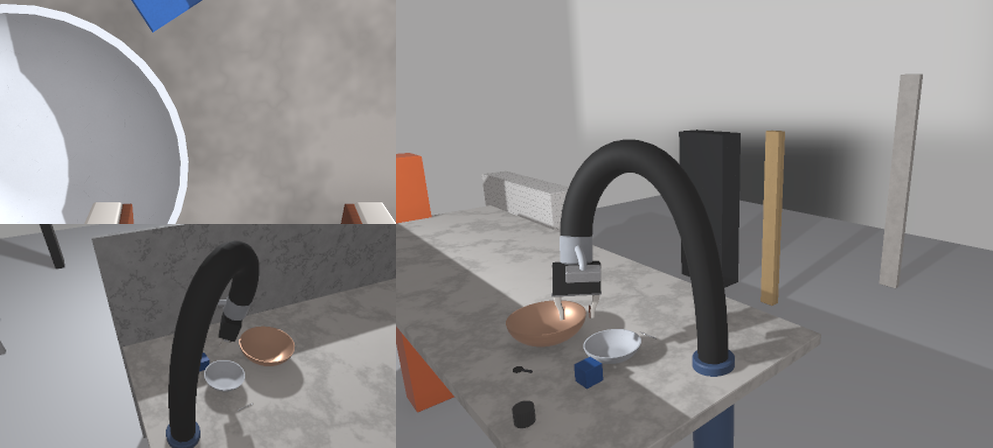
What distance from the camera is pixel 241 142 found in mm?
228

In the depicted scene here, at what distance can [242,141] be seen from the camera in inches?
8.95

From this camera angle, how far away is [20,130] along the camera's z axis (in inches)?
8.43

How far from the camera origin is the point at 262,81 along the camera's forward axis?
0.22 meters

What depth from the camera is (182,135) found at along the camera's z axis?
18.9 cm
